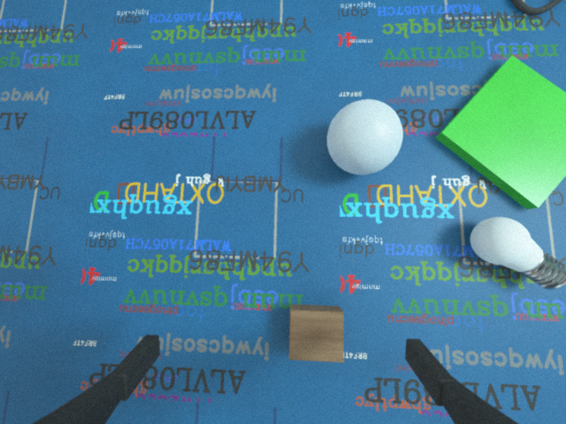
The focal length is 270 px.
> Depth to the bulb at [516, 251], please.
about 141 mm
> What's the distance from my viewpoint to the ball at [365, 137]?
about 139 mm
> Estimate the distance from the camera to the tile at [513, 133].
about 168 mm
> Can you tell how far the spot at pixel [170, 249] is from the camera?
about 178 mm
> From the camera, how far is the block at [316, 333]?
about 150 mm
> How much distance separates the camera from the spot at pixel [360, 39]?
about 192 mm
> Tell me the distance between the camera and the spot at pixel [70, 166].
about 191 mm
